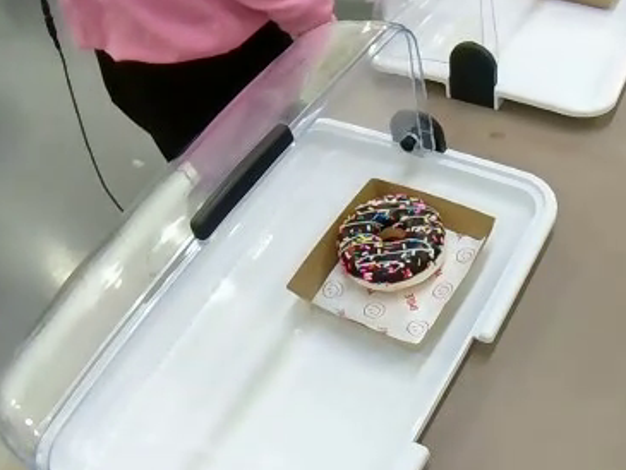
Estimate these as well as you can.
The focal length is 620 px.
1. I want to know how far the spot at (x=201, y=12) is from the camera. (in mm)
702
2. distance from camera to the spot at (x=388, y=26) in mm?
466
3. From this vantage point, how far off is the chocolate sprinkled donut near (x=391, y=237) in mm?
522
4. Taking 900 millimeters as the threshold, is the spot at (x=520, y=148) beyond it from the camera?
No.
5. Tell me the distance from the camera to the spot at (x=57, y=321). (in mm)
366
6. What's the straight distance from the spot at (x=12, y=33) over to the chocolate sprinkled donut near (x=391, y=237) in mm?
3792
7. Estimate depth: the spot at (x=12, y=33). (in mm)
3486
